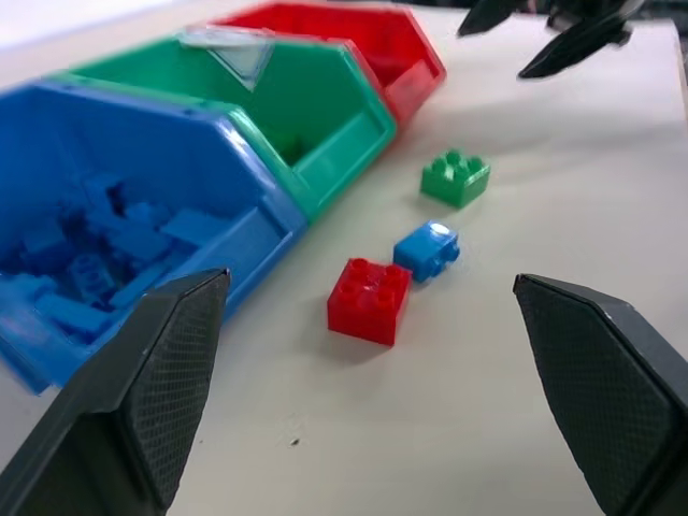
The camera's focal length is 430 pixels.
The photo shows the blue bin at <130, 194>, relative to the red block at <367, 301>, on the left.
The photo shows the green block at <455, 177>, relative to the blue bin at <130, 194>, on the right.
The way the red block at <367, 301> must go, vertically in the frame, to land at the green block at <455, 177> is up.
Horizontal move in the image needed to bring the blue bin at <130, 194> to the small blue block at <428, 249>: right.
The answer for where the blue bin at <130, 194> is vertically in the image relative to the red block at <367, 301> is up.
